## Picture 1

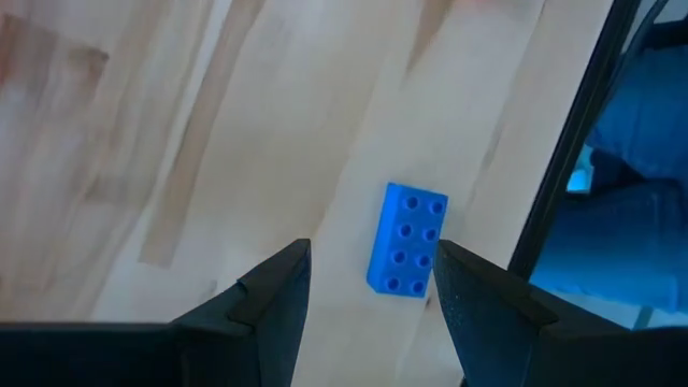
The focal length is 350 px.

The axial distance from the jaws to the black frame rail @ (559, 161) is 146 mm.
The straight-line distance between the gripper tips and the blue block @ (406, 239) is 98 mm.
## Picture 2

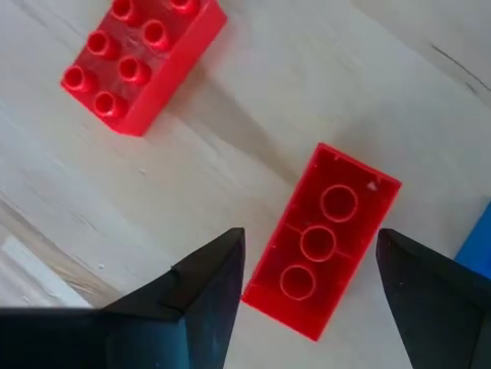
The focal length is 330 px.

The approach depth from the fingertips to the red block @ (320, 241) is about 6 mm.
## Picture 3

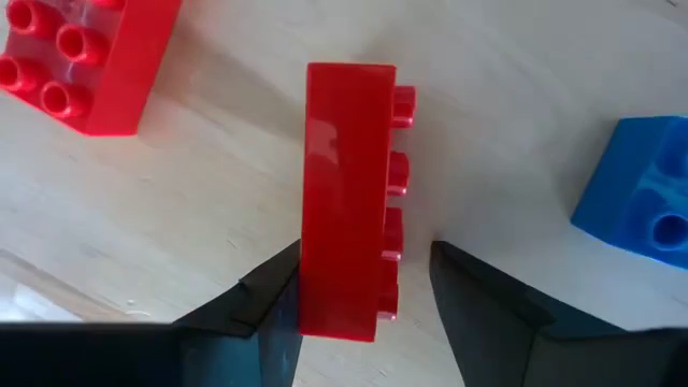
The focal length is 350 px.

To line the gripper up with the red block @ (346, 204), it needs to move 10 mm left.
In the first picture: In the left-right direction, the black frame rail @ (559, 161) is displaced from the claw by 142 mm right.
